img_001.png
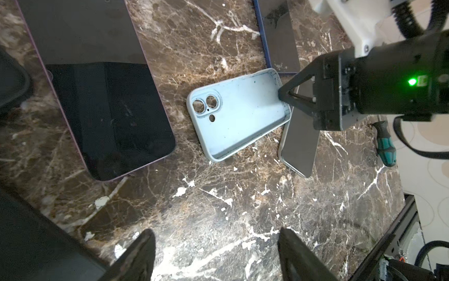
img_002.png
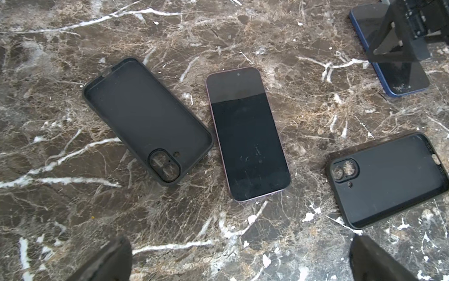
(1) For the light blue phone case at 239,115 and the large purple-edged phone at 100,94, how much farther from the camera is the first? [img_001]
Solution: Approx. 8.1 cm
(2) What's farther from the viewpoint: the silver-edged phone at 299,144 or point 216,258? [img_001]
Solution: The silver-edged phone at 299,144
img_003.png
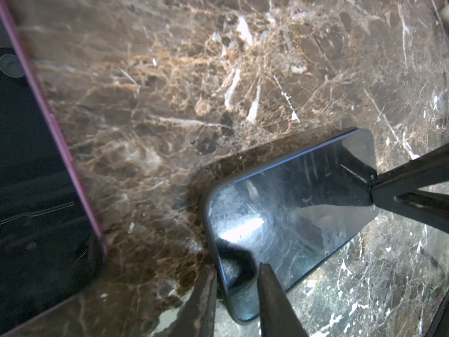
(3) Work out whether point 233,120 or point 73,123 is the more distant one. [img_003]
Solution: Point 233,120
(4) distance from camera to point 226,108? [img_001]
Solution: Approx. 20.3 cm
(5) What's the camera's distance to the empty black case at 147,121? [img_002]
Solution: Approx. 26.0 cm
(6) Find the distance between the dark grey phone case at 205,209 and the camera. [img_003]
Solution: Approx. 8.7 cm
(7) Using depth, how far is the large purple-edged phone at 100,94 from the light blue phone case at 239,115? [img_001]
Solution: Approx. 14.1 cm
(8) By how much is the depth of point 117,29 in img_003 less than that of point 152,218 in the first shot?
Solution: 6.4 cm
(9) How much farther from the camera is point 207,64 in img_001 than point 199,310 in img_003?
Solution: 13.4 cm
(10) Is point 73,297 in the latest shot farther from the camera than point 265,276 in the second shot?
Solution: No
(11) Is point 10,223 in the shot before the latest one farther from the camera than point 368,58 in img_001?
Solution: Yes
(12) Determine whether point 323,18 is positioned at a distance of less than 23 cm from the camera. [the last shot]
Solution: Yes
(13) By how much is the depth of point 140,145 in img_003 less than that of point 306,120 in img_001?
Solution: 19.4 cm
